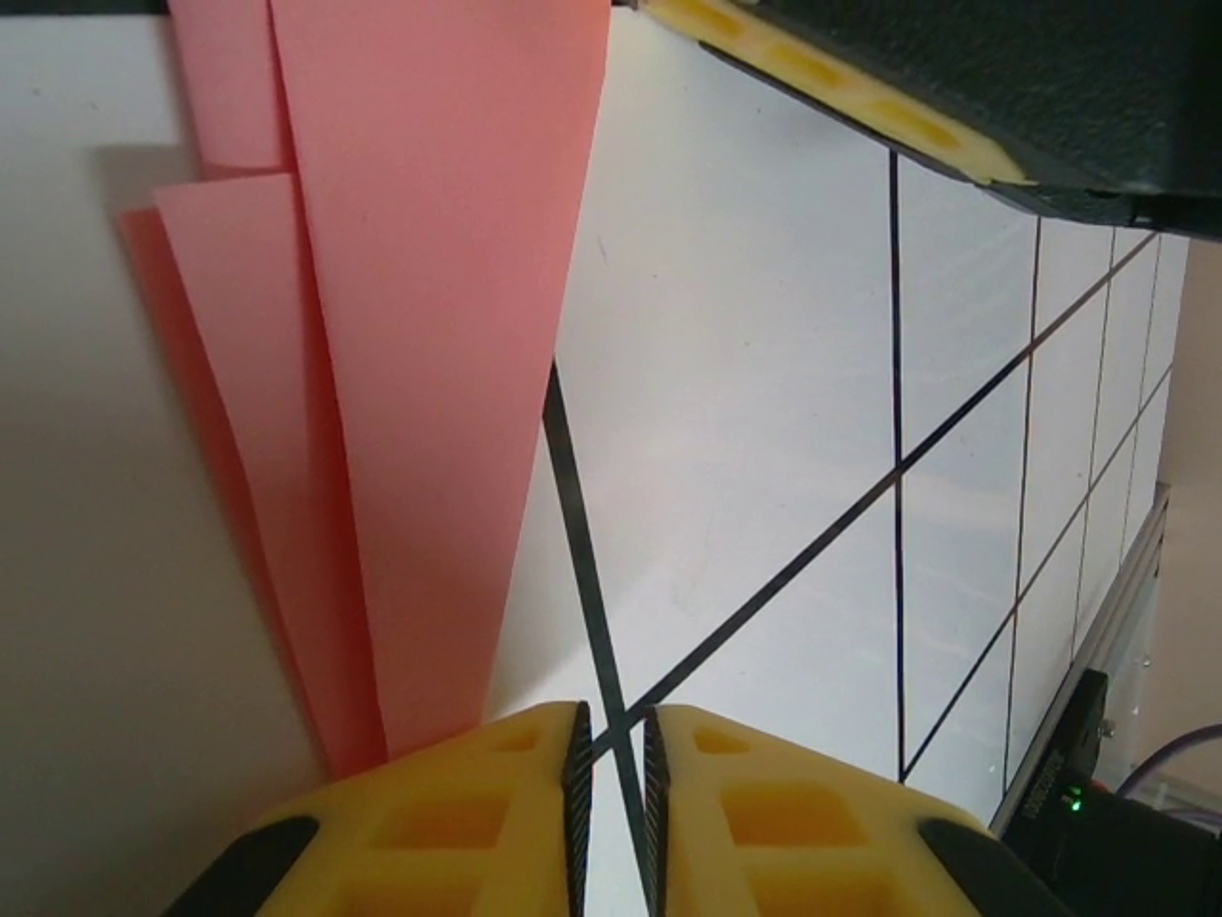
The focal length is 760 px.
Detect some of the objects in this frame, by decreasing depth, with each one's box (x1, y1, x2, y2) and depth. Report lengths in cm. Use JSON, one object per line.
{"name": "pink paper strip", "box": [273, 0, 609, 755], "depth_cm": 7.8}
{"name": "pink paper strip", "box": [155, 174, 386, 776], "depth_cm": 6.6}
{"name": "pink paper strip", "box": [170, 0, 292, 178], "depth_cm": 6.3}
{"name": "pink paper strip", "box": [118, 208, 284, 646], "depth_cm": 6.3}

